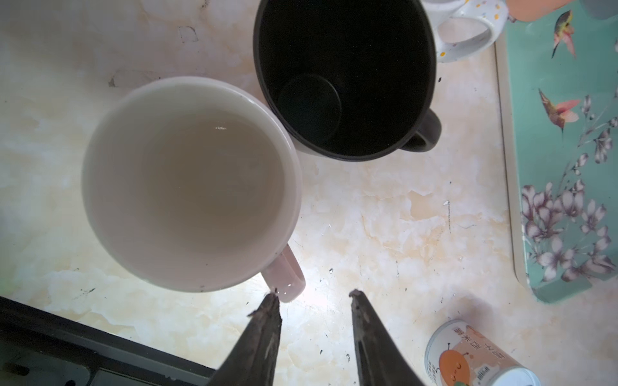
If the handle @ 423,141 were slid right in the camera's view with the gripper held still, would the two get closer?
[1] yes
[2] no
[2] no
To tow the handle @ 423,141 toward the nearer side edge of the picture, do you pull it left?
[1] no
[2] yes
[1] no
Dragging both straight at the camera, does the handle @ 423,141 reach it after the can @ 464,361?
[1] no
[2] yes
[1] no
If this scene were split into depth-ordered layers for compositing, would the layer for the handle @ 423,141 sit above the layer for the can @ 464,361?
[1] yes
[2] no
[1] yes
